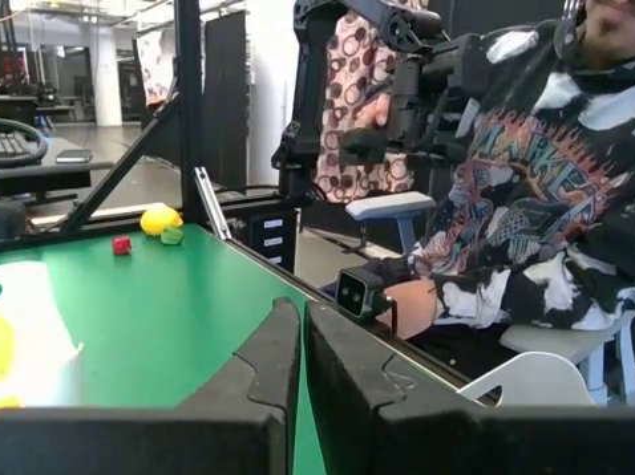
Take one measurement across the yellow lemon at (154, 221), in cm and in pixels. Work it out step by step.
Real size ≈ 6.6 cm
Endpoints: (141, 227), (176, 212)
Size in pixels = √((176 - 141)² + (227 - 212)²) = 38 px
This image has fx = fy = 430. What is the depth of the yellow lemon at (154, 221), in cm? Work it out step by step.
Depth = focal length × real size / size in pixels = 430 × 6.6 / 38 = 74.7 cm
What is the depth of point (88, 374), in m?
0.39
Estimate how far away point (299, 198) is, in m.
0.96
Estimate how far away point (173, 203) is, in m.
0.86
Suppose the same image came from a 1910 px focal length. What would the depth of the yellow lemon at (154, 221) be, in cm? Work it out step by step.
Depth = focal length × real size / size in pixels = 1910 × 6.6 / 38 = 331.7 cm
